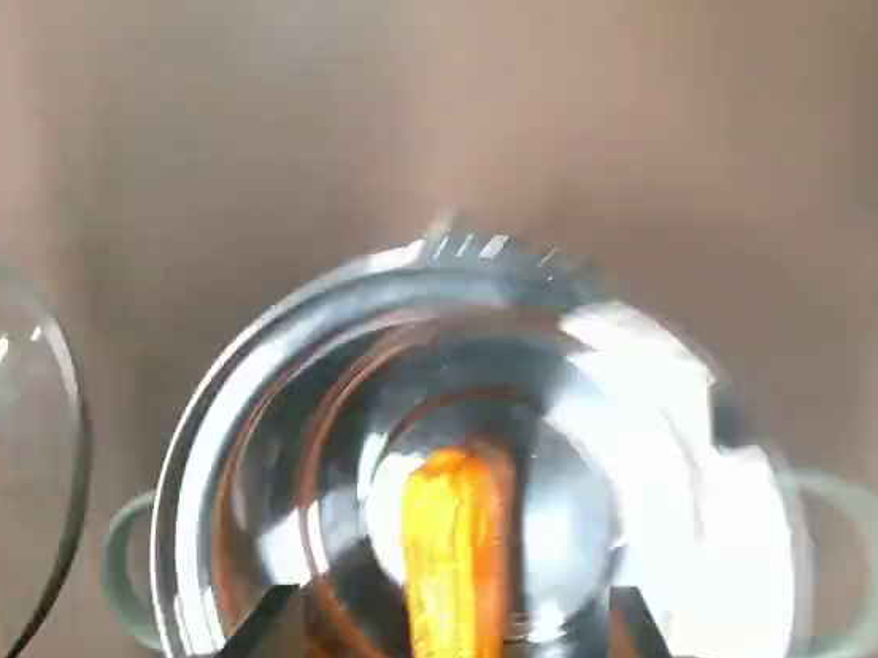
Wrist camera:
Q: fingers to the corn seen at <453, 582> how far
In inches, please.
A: Around 4.7 in to the corn seen at <453, 582>.
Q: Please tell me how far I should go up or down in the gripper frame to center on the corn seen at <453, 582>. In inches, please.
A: It's 1.8 in down in the gripper's frame.
